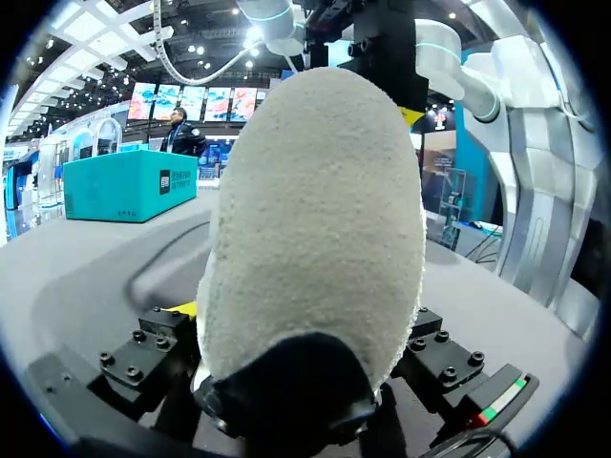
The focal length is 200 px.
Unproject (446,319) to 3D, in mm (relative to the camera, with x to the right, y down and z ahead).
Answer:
(133, 82, 134)

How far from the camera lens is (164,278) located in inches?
6.29

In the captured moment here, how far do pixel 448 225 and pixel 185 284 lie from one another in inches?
104.54

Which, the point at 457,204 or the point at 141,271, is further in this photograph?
the point at 457,204

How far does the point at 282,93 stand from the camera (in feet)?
0.147

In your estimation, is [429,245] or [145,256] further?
[429,245]

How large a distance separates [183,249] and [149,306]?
122mm

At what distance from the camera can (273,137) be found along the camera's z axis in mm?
45

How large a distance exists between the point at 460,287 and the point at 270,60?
22.191 ft

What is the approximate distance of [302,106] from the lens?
4.4 centimetres

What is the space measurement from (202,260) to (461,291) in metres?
0.312

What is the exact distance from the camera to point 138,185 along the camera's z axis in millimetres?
280

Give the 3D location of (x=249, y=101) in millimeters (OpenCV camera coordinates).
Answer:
(-1400, -3594, 4794)

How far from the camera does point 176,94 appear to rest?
412.0 centimetres

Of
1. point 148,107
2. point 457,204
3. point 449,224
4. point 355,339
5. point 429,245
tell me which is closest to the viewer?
point 355,339

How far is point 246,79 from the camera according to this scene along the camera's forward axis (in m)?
4.540

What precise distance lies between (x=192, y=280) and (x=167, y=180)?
0.350 meters

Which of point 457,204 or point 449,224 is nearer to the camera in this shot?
point 457,204

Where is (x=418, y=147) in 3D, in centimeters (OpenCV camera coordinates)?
(294.1, -199.9, 406.3)

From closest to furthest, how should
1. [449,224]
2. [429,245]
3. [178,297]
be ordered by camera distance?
[178,297] < [429,245] < [449,224]

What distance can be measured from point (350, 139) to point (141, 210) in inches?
15.72

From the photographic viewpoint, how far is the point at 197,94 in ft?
14.202

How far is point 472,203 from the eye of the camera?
63.83 inches
